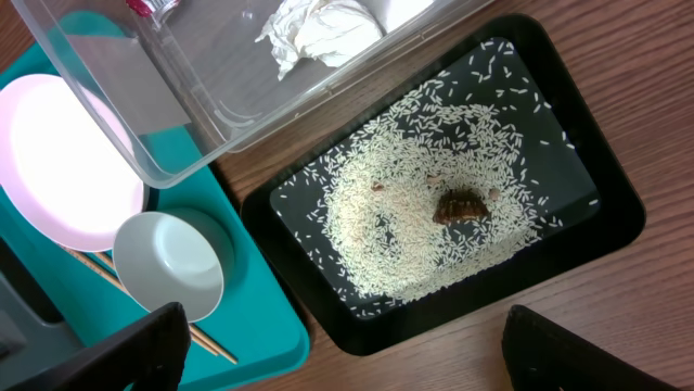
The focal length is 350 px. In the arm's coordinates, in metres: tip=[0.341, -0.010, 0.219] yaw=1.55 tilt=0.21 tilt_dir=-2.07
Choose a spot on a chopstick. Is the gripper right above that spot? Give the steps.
Chopstick: at (198, 337)
Spot straight below the gripper: (395, 152)
Gap right in the image ≈ -0.217 m
Gap up in the image ≈ -0.234 m
Image right, in the arm's axes = (cos(yaw), sin(yaw)) = (cos(1.55), sin(1.55)) = (0.021, 1.000)
Image up, in the arm's axes = (-sin(yaw), cos(yaw)) = (-1.000, 0.021)
Move = gap right × image right + gap up × image up = -0.217 × (0.021, 1.000) + (-0.234) × (-1.000, 0.021) = (0.229, -0.222) m
Goal = tip + move = (0.341, -0.010) + (0.229, -0.222) = (0.570, -0.232) m
Distance to move = √(0.229² + (-0.222)²) = 0.319 m
Lined up (within 0.02 m)? 0.319 ≥ 0.02, so no
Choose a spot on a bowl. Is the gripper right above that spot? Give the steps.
Bowl: at (171, 244)
Spot straight below the gripper: (395, 152)
Gap right in the image ≈ -0.234 m
Gap up in the image ≈ -0.114 m
Image right, in the arm's axes = (cos(yaw), sin(yaw)) = (cos(1.55), sin(1.55)) = (0.021, 1.000)
Image up, in the arm's axes = (-sin(yaw), cos(yaw)) = (-1.000, 0.021)
Move = gap right × image right + gap up × image up = -0.234 × (0.021, 1.000) + (-0.114) × (-1.000, 0.021) = (0.109, -0.236) m
Goal = tip + move = (0.341, -0.010) + (0.109, -0.236) = (0.450, -0.246) m
Distance to move = √(0.109² + (-0.236)²) = 0.260 m
Lined up (within 0.02 m)? 0.260 ≥ 0.02, so no
